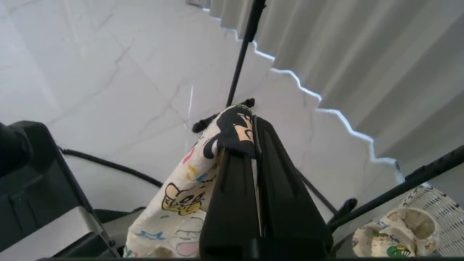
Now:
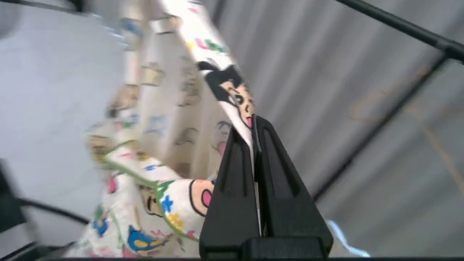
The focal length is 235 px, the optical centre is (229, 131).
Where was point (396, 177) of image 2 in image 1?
out of view
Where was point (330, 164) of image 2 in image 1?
[435, 112]
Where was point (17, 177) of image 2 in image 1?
[79, 130]
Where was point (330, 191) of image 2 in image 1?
[427, 145]
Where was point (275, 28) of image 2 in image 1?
out of view
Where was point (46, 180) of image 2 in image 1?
[106, 132]
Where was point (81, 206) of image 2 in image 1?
[143, 160]
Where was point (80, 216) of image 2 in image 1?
[142, 171]
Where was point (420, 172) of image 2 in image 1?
out of view
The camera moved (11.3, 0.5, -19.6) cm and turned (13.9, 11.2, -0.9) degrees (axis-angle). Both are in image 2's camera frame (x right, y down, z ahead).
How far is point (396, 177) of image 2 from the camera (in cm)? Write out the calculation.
Same point in image 1: out of view, so can't triangulate
Estimated depth ~ 119.0 cm
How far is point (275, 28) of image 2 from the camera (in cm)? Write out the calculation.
Same point in image 1: out of view, so can't triangulate
Estimated depth ~ 142.0 cm
